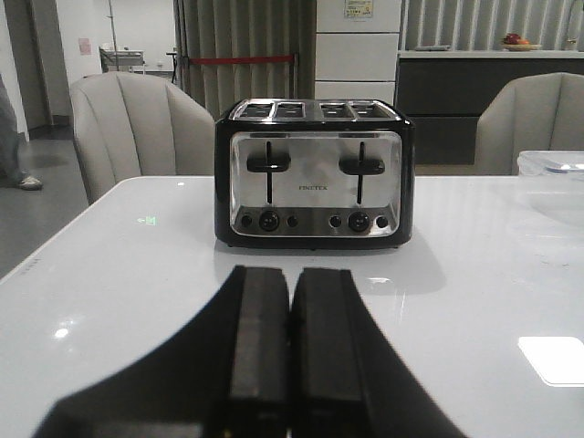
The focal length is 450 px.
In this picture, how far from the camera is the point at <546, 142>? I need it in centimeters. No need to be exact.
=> Approximately 165 cm.
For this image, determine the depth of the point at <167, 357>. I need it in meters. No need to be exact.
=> The point at <167, 357> sits about 0.08 m away.
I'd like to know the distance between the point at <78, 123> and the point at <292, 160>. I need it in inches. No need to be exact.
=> 40 in
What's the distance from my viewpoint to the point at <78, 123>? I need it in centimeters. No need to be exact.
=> Close to 134 cm.
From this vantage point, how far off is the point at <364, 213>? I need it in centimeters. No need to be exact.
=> That's 58 cm.
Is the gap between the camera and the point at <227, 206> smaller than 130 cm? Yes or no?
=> Yes
